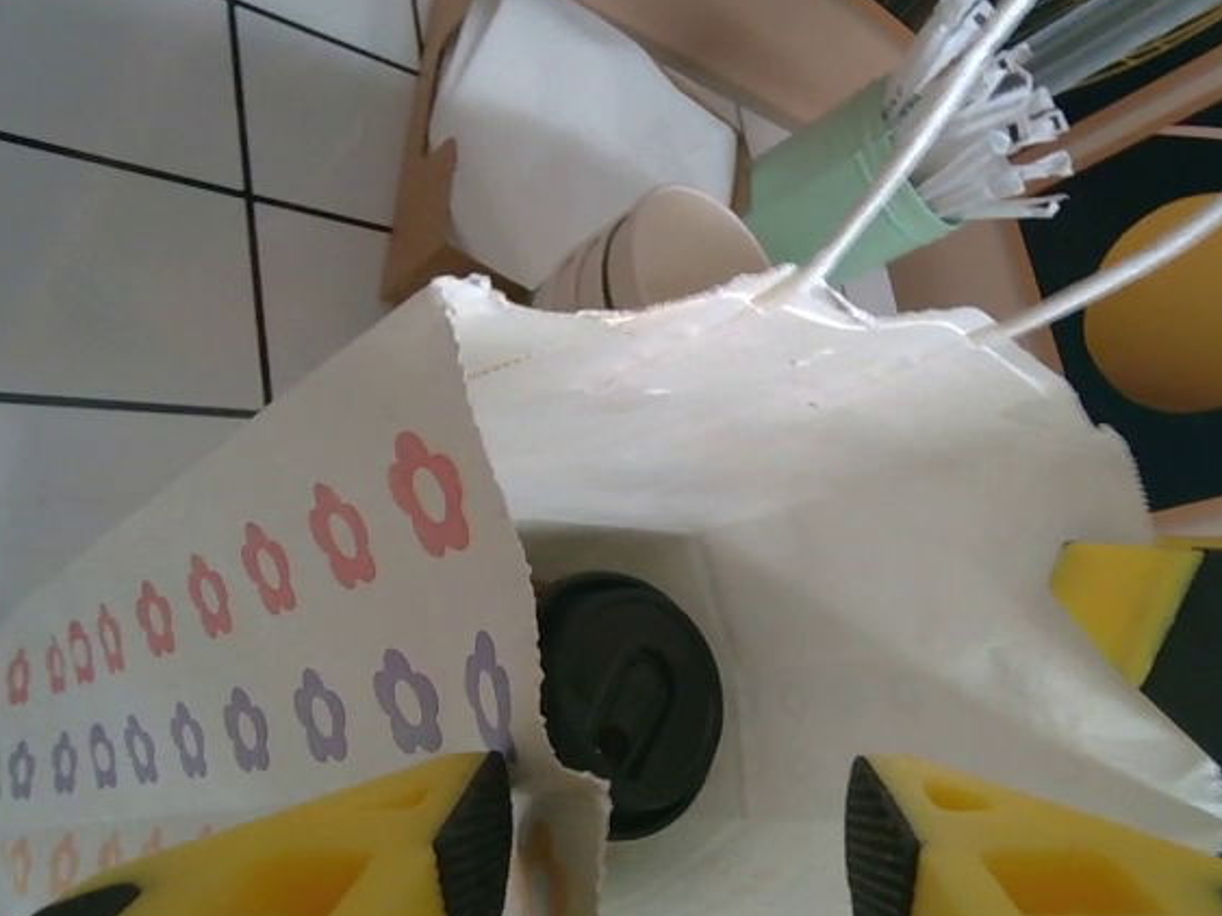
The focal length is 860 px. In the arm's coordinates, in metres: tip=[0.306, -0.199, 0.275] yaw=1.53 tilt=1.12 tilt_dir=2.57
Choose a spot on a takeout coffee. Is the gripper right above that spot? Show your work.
Takeout coffee: at (628, 704)
Spot straight below the gripper: (52, 844)
Error right in the picture ≈ 0.121 m
Error up in the picture ≈ 0.042 m
Picture right, in the arm's axes = (cos(yaw), sin(yaw)) = (cos(1.53), sin(1.53)) = (0.041, 0.999)
Picture up, in the arm's axes = (-sin(yaw), cos(yaw)) = (-0.999, 0.041)
Move = error right × picture right + error up × picture up = 0.121 × (0.041, 0.999) + 0.042 × (-0.999, 0.041) = (-0.037, 0.123) m
Target = tip + move = (0.306, -0.199) + (-0.037, 0.123) = (0.269, -0.076) m
Distance to move = √((-0.037)² + 0.123²) = 0.128 m
Lined up (within 0.02 m)? 0.128 ≥ 0.02, so no
